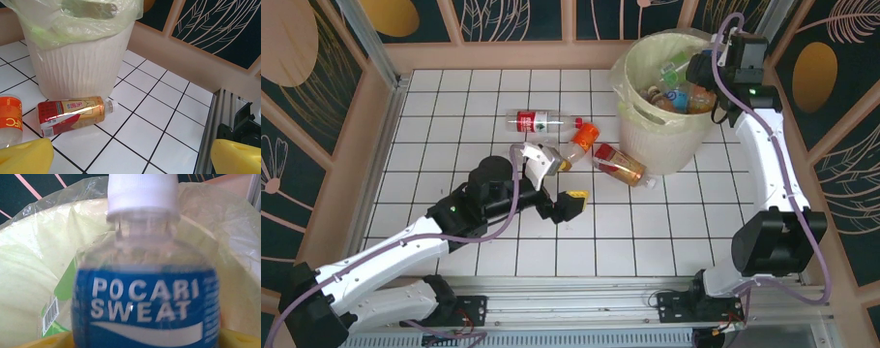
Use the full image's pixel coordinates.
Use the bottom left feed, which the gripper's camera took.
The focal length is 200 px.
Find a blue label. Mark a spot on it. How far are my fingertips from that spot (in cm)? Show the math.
Where the fingertips would meet: at (145, 341), depth: about 9.3 cm
Blue label: at (144, 316), depth: about 6.3 cm
Ahead = object depth - fingertip depth = 6.3 - 9.3 = -3.0 cm
Right of the fingertips: about -0.1 cm
Down from the fingertips: about -1.9 cm
Total distance = sqrt(ahead^2 + right^2 + down^2) = sqrt((-3.0)^2 + (-0.1)^2 + (-1.9)^2) = 3.6 cm
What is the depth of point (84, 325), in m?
0.069
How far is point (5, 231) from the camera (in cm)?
18.0
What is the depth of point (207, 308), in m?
0.071
